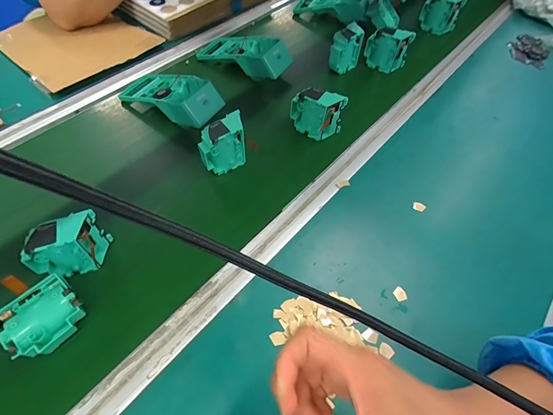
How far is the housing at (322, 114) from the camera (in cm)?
55.3
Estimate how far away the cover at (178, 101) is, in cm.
58.3
